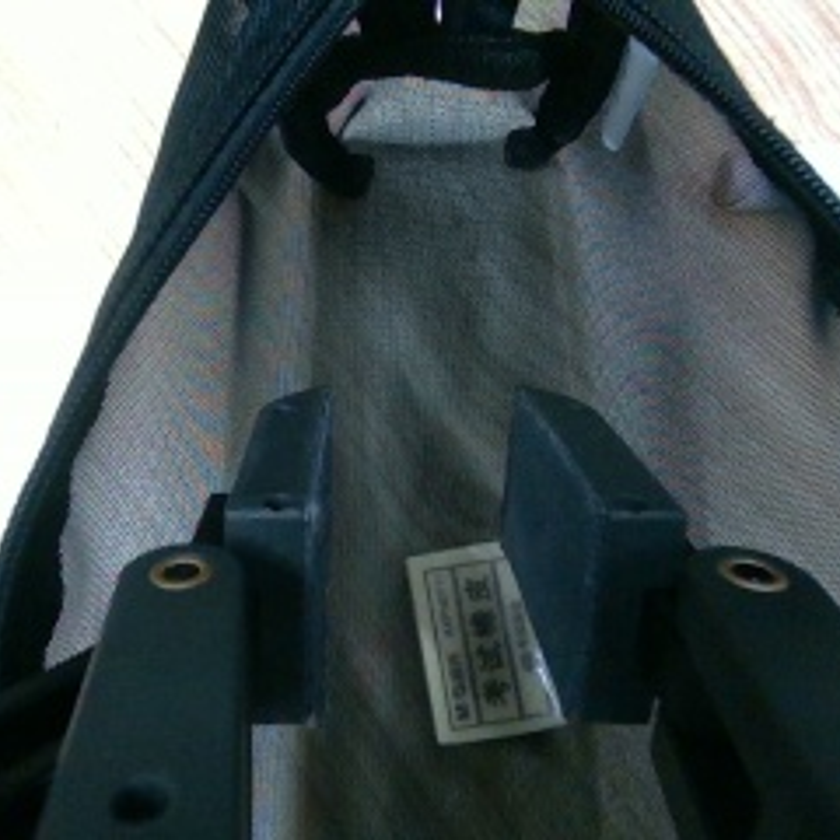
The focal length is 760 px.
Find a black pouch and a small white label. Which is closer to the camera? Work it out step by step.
Black pouch: pixel (502, 260), depth ≈ 16.2 cm
Small white label: pixel (491, 694), depth ≈ 14.1 cm
Depths: 14.1 < 16.2
Answer: small white label
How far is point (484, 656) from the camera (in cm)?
14.3
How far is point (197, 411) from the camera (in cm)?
15.8
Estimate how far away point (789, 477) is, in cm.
14.6
